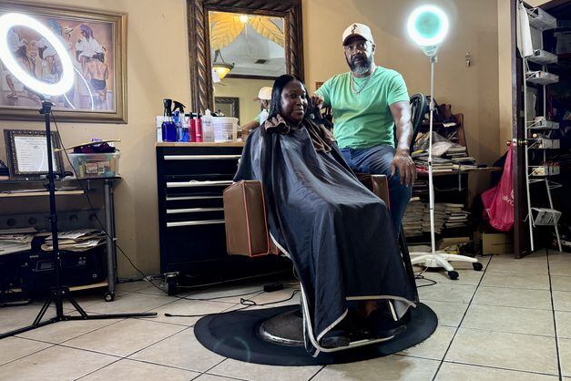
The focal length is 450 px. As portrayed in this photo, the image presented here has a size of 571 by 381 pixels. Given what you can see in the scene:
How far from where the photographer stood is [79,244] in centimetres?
278

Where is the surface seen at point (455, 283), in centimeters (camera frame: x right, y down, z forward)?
(108, 59, 285)

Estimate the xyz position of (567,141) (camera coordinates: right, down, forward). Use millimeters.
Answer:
(2694, -465, 4286)

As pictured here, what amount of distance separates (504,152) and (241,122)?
8.44 ft

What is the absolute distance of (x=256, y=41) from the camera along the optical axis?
3.51m

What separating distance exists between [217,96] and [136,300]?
159 centimetres

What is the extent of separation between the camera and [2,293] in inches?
108

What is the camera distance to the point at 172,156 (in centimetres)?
284

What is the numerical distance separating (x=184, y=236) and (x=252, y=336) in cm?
113

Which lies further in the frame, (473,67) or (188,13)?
(473,67)

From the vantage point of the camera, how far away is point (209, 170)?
300 cm

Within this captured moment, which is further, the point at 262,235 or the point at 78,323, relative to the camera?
the point at 78,323

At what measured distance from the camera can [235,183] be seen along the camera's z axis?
1.93m

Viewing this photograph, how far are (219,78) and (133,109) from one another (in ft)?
2.23

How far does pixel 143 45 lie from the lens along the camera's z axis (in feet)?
10.8

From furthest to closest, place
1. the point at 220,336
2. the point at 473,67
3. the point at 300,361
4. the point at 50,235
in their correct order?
the point at 473,67 > the point at 50,235 > the point at 220,336 > the point at 300,361

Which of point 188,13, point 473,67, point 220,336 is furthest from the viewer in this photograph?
point 473,67

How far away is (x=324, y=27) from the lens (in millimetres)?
3742

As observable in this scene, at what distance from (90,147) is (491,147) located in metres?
3.53

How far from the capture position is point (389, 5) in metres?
4.00

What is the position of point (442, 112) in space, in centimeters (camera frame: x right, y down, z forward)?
(145, -72, 415)

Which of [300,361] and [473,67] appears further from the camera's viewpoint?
[473,67]

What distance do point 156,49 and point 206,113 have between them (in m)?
0.68
